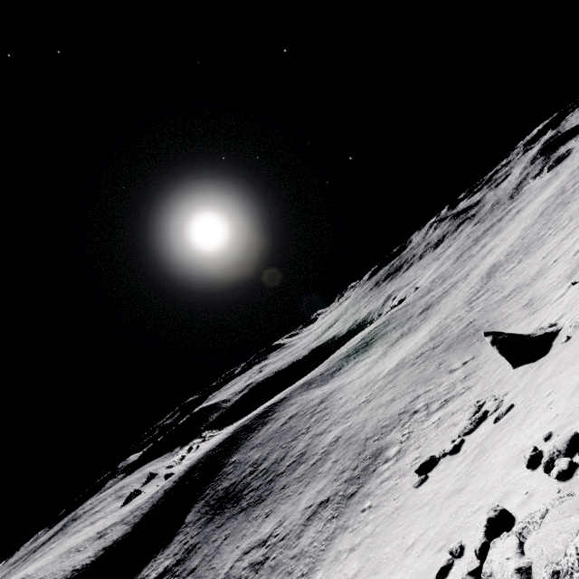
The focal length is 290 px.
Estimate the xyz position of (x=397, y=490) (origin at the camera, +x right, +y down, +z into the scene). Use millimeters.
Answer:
(5639, 10500, 15102)

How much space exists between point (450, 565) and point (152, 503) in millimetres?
65544

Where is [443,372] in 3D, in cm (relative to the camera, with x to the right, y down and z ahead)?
(1289, 692, 2419)

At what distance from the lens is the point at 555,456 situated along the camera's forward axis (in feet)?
21.3

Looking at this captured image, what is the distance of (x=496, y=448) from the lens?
404 inches

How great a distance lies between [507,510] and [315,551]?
15349 millimetres

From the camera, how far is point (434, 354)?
28.8 metres

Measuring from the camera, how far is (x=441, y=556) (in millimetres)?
7848

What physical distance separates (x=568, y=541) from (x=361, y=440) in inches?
903

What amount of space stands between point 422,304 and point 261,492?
5138 cm

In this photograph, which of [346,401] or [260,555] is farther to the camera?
[346,401]

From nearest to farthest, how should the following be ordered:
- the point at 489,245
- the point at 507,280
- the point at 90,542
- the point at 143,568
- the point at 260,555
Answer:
the point at 260,555 < the point at 507,280 < the point at 143,568 < the point at 90,542 < the point at 489,245

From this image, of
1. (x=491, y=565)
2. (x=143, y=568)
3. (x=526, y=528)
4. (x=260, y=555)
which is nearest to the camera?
(x=491, y=565)

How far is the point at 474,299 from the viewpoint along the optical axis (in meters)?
36.6

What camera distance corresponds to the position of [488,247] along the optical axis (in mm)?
70125

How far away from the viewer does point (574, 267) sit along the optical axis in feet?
73.6

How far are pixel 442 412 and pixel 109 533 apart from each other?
6850 cm

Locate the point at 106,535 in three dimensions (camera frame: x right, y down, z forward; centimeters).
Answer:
(-3492, 4682, 5519)

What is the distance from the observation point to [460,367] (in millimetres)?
22891

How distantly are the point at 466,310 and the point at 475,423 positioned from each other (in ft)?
80.9

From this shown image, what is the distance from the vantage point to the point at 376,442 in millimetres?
22531

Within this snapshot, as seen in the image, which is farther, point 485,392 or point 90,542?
point 90,542

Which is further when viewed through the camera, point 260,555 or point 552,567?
point 260,555
